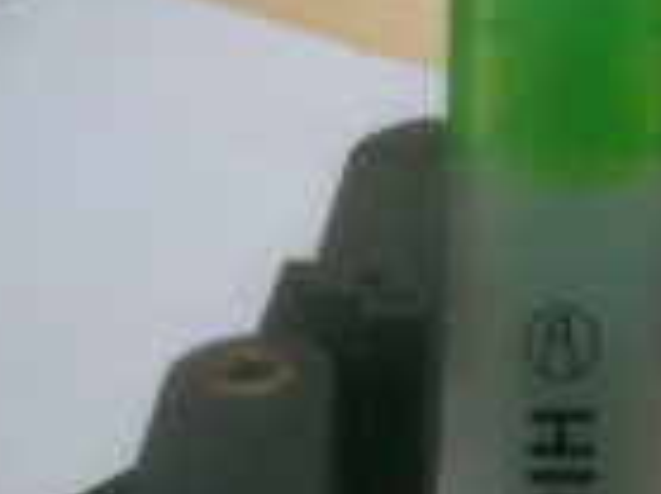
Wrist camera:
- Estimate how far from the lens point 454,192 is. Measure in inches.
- Around 3.2 inches.
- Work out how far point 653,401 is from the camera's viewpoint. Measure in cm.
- Around 8.2 centimeters.
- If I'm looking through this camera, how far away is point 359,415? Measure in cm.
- Around 6.9 centimeters.
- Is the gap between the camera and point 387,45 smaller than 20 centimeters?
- No.
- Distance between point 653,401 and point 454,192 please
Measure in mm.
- Around 23 millimeters.
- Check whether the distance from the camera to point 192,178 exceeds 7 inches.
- Yes.
